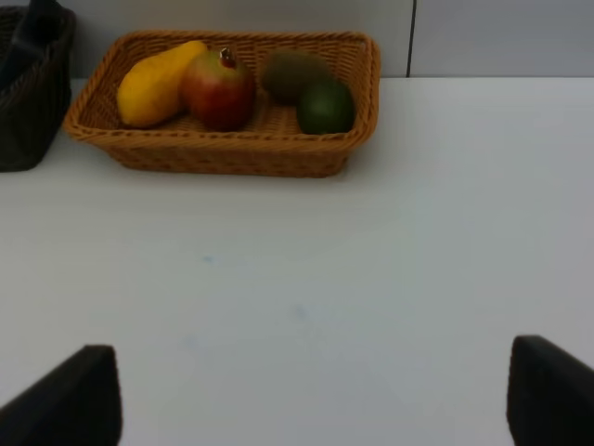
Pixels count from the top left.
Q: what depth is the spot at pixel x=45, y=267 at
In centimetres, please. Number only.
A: 50.1
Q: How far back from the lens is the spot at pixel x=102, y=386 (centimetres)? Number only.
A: 12.0
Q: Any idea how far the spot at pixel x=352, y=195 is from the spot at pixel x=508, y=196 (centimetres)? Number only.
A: 14.5
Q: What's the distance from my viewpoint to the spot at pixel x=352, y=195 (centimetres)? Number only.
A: 54.3
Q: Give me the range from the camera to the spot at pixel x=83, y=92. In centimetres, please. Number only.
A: 56.1
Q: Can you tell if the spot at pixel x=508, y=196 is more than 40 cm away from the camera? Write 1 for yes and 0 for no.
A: 1
